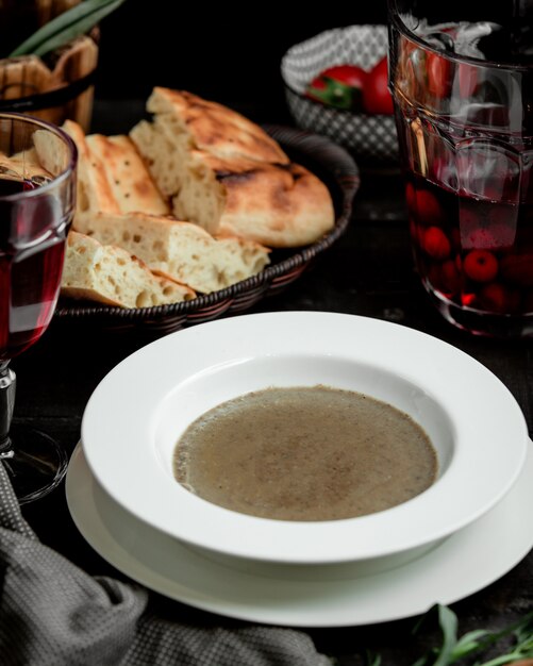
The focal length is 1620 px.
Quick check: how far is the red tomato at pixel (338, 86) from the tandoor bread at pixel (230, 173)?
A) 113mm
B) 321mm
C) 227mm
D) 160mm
C)
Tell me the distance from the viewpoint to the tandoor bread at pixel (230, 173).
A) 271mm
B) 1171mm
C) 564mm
B)
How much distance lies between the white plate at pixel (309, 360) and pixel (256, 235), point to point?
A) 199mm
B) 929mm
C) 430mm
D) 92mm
A)
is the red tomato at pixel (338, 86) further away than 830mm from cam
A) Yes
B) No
A)
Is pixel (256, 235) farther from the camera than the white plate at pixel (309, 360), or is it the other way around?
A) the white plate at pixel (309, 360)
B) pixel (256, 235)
B)
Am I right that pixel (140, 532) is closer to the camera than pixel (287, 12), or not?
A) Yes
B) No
A)
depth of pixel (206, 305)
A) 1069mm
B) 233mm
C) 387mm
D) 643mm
A)
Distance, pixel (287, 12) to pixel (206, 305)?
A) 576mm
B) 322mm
A)
